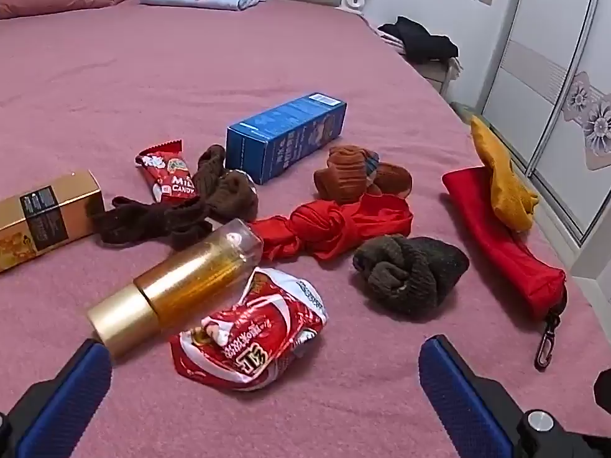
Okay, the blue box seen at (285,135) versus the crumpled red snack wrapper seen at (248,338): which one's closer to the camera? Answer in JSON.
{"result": "crumpled red snack wrapper"}
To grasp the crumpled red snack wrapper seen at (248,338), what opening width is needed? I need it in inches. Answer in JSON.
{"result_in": 1.9}
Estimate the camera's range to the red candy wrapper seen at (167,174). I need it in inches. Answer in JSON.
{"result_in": 12.5}
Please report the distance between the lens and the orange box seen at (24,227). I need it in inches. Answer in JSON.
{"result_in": 9.1}
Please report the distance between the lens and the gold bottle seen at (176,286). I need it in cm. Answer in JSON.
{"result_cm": 22.2}
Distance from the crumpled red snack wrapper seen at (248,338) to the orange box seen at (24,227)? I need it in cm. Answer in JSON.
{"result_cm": 17.5}
